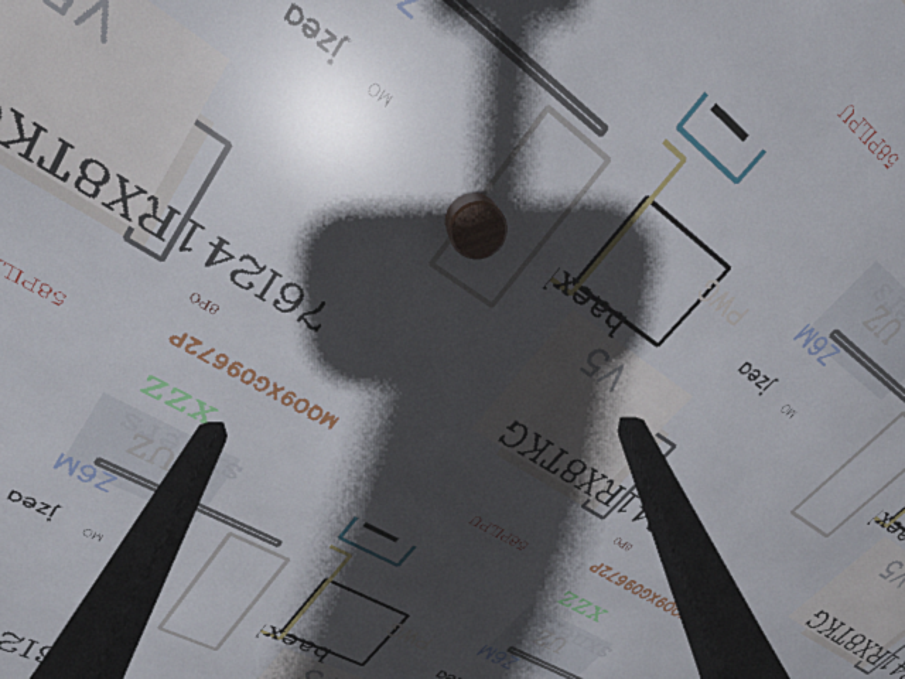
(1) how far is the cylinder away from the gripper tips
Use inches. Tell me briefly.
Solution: The distance from the fingertips to the cylinder is 5.4 inches.
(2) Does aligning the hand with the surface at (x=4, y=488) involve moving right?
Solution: no
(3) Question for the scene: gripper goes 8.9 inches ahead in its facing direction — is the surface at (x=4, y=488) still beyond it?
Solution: no
